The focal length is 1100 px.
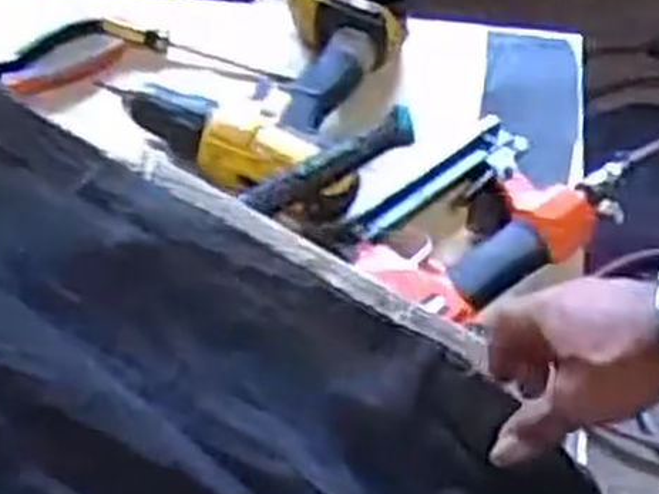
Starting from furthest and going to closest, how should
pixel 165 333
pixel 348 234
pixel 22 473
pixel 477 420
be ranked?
pixel 348 234 → pixel 477 420 → pixel 165 333 → pixel 22 473

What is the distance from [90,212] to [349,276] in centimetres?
16.3

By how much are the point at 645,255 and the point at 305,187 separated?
703 millimetres

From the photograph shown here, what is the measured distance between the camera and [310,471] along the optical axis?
0.535 metres

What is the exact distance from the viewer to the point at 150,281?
0.506 metres

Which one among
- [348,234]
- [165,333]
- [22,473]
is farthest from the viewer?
[348,234]

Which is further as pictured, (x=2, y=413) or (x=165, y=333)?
(x=165, y=333)

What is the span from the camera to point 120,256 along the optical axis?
0.496m

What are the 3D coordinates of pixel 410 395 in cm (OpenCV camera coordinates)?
(4.4, 8.0, 60.0)

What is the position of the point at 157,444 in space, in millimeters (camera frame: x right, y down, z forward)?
(-76, 87, 482)

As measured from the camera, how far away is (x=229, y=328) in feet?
1.762

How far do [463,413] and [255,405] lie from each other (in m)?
0.148

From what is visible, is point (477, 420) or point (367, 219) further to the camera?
point (367, 219)

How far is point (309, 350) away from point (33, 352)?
0.162 meters

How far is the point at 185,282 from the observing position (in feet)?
1.715

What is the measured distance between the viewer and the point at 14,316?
451mm

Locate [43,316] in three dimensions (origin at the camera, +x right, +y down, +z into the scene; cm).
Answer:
(-12.1, 3.0, 46.2)

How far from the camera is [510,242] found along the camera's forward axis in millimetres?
824

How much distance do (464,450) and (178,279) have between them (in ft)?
0.669

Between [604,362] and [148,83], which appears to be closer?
[604,362]

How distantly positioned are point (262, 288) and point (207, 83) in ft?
1.368

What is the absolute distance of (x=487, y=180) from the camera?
2.838 ft

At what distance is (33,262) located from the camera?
1.526 ft
